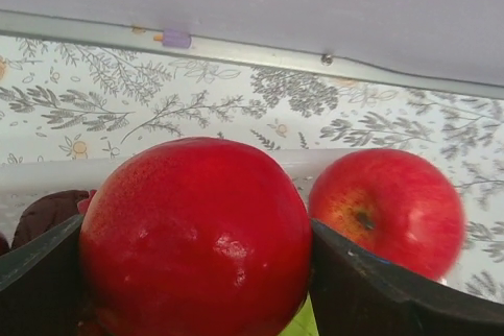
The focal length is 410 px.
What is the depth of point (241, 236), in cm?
11.2
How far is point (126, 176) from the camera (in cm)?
12.5
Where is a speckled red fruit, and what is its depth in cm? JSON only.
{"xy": [195, 237], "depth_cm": 11.0}
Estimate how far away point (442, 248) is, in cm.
18.8
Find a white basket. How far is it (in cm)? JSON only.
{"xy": [7, 187], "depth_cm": 22.4}
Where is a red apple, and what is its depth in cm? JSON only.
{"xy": [383, 197], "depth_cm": 19.4}
